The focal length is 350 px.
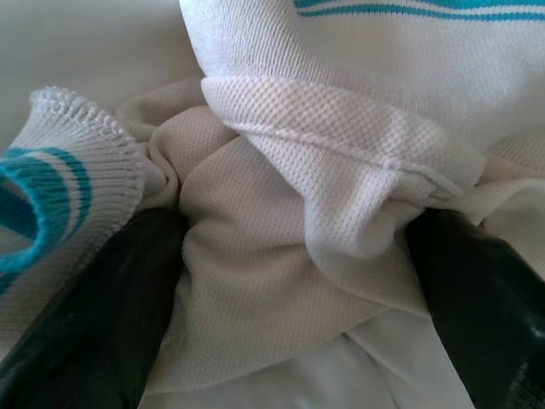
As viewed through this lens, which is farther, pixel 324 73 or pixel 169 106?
pixel 169 106

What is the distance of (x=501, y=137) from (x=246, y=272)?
0.070 meters

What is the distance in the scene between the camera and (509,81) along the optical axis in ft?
0.261

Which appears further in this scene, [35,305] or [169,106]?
[169,106]

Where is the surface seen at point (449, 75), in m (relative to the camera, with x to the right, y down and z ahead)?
(0.041, -0.028, 0.080)

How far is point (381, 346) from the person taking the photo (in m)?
0.087

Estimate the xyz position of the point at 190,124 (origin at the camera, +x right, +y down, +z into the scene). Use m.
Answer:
(-0.021, -0.019, 0.087)

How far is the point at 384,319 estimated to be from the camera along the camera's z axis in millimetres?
89

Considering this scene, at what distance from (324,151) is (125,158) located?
0.059 m

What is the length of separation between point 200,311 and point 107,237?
0.026 metres

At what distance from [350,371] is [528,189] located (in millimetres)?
63

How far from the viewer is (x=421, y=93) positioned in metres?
0.076

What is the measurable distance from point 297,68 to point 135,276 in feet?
0.162

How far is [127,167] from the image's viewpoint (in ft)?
0.316

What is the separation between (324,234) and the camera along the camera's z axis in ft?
0.234

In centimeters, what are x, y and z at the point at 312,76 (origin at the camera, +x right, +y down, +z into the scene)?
(0.8, -2.3, 6.5)

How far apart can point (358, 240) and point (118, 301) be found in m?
0.046

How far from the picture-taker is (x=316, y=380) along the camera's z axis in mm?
88

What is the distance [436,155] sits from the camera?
0.207 ft

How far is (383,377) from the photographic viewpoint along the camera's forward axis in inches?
3.69
